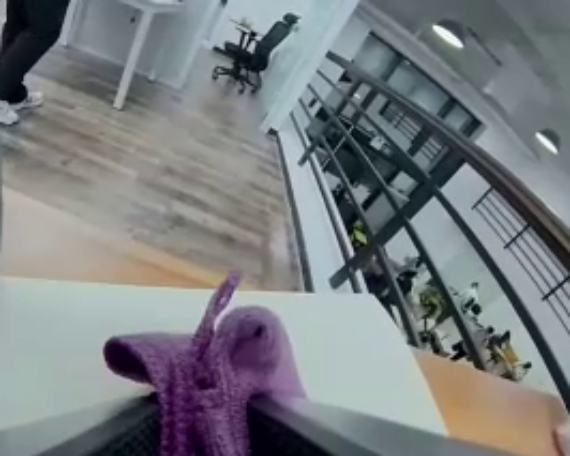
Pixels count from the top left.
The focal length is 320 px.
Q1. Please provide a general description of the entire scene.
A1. The photo shows a tilted view of an indoor, office-like space, with a gripper holding a purple textile item above a white surface in the foreground. Beyond it are a wood-look floor, a white table, an office chair and the legs of a person in dark trousers. On the right, a dark railing overlooks a lower area, with lamps hanging above.

Q2. Tell me how far it is between the purple cloth located at column 211, row 412 and the surface at column 498, row 245.
A2. 6.63 m

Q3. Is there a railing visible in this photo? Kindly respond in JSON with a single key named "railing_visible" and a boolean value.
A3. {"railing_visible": true}

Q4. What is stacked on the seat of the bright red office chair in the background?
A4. The office chair is black, not red.

Q5. From this vantage point, how far off is the surface at column 498, row 245?
A5. 5.50 m

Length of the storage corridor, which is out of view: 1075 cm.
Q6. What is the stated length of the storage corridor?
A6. The stated length of the storage corridor is 1075 cm.

